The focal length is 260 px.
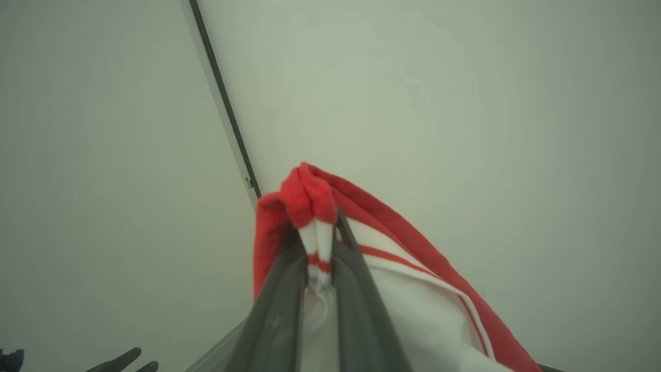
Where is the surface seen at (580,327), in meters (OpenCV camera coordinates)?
(0.443, 0.218, 0.429)

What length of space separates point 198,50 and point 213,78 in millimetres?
78

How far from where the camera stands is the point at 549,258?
42.2cm

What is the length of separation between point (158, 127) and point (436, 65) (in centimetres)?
63.7

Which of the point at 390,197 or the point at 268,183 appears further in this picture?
the point at 268,183

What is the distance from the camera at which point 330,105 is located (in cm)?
58.1

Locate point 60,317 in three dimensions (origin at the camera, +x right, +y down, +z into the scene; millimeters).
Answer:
(-582, 239, 500)

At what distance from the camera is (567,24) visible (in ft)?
0.993

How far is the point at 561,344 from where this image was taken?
461 millimetres

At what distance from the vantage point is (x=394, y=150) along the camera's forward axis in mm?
527

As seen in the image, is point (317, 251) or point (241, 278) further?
point (241, 278)

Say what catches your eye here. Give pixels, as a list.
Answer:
- jersey (305, 194)

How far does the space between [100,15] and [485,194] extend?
2.870 ft

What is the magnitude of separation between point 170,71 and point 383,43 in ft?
1.763

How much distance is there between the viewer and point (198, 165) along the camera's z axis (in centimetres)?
69.0

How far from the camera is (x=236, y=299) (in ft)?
2.575

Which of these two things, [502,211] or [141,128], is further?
[141,128]

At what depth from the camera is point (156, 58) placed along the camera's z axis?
60.0 centimetres
